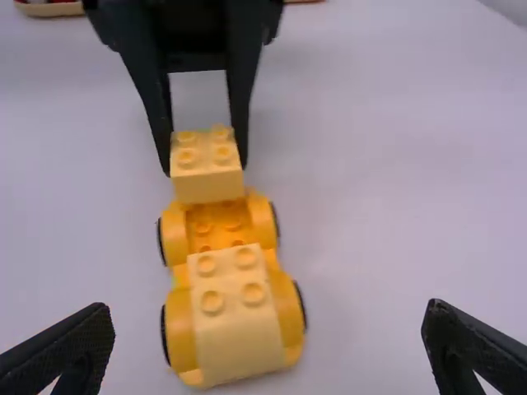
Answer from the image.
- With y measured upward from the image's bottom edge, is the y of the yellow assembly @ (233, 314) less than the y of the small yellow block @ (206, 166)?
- yes
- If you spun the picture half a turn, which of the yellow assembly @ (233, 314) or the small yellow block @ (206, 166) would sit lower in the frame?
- the small yellow block
